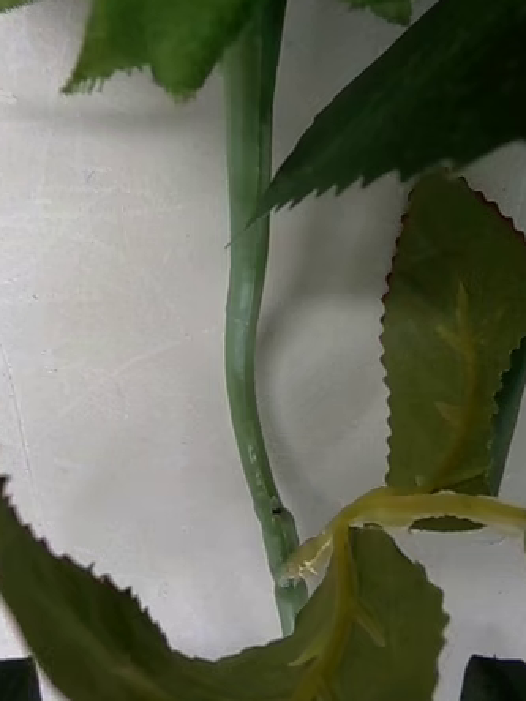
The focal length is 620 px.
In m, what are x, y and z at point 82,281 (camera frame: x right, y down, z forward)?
(-0.029, -0.011, 0.099)

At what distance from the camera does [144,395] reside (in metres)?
0.105

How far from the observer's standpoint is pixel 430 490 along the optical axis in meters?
0.078

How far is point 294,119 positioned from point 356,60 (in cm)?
1.2

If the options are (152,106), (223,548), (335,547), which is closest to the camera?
(335,547)

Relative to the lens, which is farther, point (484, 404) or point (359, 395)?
point (359, 395)

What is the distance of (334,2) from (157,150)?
0.106ft

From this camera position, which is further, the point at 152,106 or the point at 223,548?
the point at 223,548

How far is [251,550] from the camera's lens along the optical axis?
0.113 m

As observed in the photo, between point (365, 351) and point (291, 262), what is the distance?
0.062ft

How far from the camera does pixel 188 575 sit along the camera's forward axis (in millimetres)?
115

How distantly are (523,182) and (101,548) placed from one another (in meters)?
0.095

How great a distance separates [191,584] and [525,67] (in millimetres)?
104

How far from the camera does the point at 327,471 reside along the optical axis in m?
0.108

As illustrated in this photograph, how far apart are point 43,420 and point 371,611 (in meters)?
0.068

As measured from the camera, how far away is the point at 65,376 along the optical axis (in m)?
0.104

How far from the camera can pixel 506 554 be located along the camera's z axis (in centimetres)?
11.2

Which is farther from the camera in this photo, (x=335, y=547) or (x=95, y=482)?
(x=95, y=482)

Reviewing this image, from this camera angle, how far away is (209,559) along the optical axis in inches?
4.48

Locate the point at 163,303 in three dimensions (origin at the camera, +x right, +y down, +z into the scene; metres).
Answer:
(-0.016, -0.007, 0.100)

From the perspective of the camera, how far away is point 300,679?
0.058 metres

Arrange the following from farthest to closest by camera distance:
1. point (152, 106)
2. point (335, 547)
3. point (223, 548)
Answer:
point (223, 548) → point (152, 106) → point (335, 547)

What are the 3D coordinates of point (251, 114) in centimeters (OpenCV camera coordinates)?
(-0.2, -3.4, 9.1)
